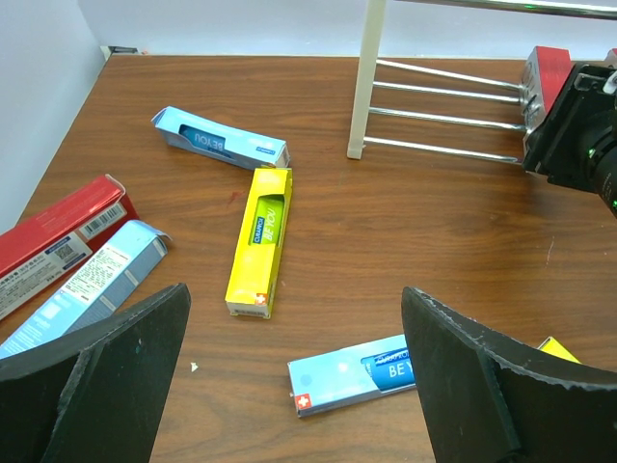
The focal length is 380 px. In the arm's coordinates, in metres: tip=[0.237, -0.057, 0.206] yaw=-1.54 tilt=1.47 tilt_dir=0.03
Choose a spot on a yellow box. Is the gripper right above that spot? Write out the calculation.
Yellow box: at (252, 286)
Going straight down, the gripper lands at: (303, 395)
Offset right in the picture ~ -0.045 m
Offset up in the picture ~ 0.089 m
Picture right, in the arm's axes = (cos(yaw), sin(yaw)) = (cos(-1.54), sin(-1.54)) = (0.031, -1.000)
Picture up, in the arm's axes = (-sin(yaw), cos(yaw)) = (1.000, 0.031)
Move = offset right * picture right + offset up * picture up = -0.045 * (0.031, -1.000) + 0.089 * (1.000, 0.031) = (0.088, 0.048) m
Goal = tip + move = (0.237, -0.057) + (0.088, 0.048) = (0.325, -0.009) m
Length of the move = sqrt(0.088**2 + 0.048**2) = 0.100 m
Lined up (within 0.02 m)? 0.100 >= 0.02, so no
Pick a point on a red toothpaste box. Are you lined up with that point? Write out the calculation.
Red toothpaste box: at (50, 245)
Going straight down, the gripper lands at: (303, 395)
Offset right in the picture ~ -0.233 m
Offset up in the picture ~ 0.128 m
Picture right, in the arm's axes = (cos(yaw), sin(yaw)) = (cos(-1.54), sin(-1.54)) = (0.031, -1.000)
Picture up, in the arm's axes = (-sin(yaw), cos(yaw)) = (1.000, 0.031)
Move = offset right * picture right + offset up * picture up = -0.233 * (0.031, -1.000) + 0.128 * (1.000, 0.031) = (0.121, 0.237) m
Goal = tip + move = (0.237, -0.057) + (0.121, 0.237) = (0.358, 0.180) m
Length of the move = sqrt(0.121**2 + 0.237**2) = 0.266 m
Lined up (within 0.02 m)? 0.266 >= 0.02, so no
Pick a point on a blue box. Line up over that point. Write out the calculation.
Blue box: at (247, 149)
Going straight down, the gripper lands at: (303, 395)
Offset right in the picture ~ -0.064 m
Offset up in the picture ~ 0.258 m
Picture right, in the arm's axes = (cos(yaw), sin(yaw)) = (cos(-1.54), sin(-1.54)) = (0.031, -1.000)
Picture up, in the arm's axes = (-sin(yaw), cos(yaw)) = (1.000, 0.031)
Move = offset right * picture right + offset up * picture up = -0.064 * (0.031, -1.000) + 0.258 * (1.000, 0.031) = (0.256, 0.072) m
Goal = tip + move = (0.237, -0.057) + (0.256, 0.072) = (0.493, 0.015) m
Length of the move = sqrt(0.256**2 + 0.072**2) = 0.266 m
Lined up before the move (within 0.02 m)? 0.266 >= 0.02, so no
